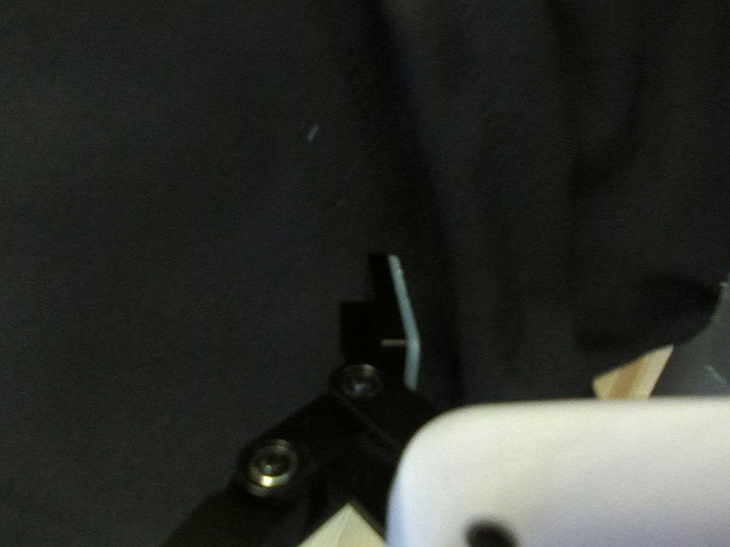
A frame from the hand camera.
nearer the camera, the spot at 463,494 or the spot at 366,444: the spot at 463,494
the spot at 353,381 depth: 11.5 centimeters
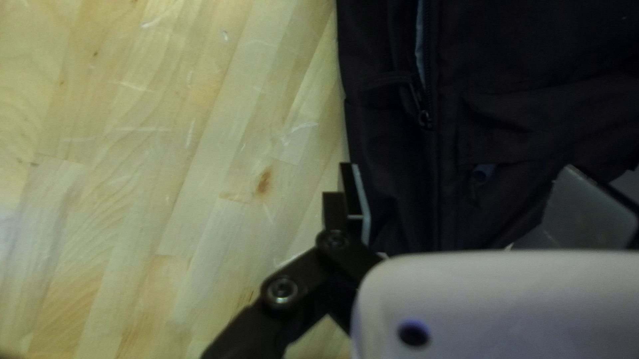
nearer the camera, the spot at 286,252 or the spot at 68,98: the spot at 68,98
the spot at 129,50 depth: 20.6 centimeters
